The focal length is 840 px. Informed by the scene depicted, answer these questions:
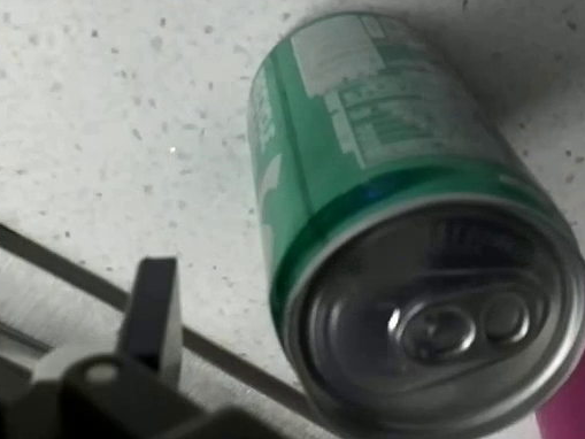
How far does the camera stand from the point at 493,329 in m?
0.148

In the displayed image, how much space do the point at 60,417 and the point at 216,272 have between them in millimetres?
152

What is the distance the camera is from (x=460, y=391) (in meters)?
0.154

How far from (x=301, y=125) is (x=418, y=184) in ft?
0.129

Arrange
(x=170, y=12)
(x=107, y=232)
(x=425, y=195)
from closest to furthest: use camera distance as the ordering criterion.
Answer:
1. (x=425, y=195)
2. (x=170, y=12)
3. (x=107, y=232)

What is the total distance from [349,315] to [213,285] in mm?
127

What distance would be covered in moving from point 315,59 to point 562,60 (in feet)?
0.268

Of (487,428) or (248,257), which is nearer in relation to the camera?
(487,428)

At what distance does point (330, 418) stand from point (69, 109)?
12.2 centimetres

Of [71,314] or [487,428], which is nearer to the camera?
[487,428]

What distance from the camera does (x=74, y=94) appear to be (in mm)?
229

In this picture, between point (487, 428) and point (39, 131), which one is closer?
point (487, 428)

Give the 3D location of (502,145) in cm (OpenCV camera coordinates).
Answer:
(3.9, -1.4, 15.9)

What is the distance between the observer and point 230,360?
11.10 inches

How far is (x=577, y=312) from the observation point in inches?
5.86

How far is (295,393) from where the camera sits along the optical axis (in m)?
0.292

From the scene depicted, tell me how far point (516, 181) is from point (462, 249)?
0.015m

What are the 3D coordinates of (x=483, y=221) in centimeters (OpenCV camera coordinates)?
(3.1, 0.0, 13.9)

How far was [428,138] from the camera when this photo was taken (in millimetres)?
149

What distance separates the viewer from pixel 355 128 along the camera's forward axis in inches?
6.22

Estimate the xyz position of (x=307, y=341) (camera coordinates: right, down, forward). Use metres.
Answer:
(0.002, 0.021, 0.147)

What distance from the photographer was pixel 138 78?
0.228 metres

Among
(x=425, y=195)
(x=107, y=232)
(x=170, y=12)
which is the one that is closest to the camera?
(x=425, y=195)
